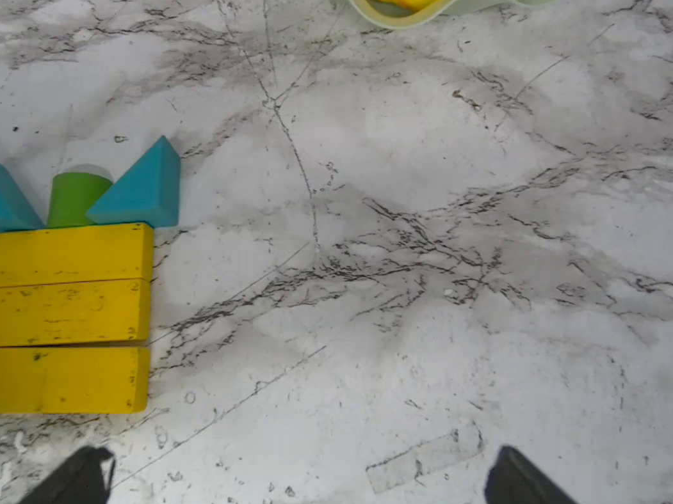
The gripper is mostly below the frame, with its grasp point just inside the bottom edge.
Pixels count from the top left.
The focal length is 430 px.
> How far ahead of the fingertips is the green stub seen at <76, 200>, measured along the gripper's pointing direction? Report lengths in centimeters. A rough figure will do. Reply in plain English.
In the gripper's forward direction, the gap from the tips to the green stub seen at <76, 200> measures 17 centimeters.
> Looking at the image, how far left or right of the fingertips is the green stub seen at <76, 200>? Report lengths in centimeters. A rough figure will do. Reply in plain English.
In the left-right direction, the green stub seen at <76, 200> is displaced from the claw by 13 centimeters to the left.
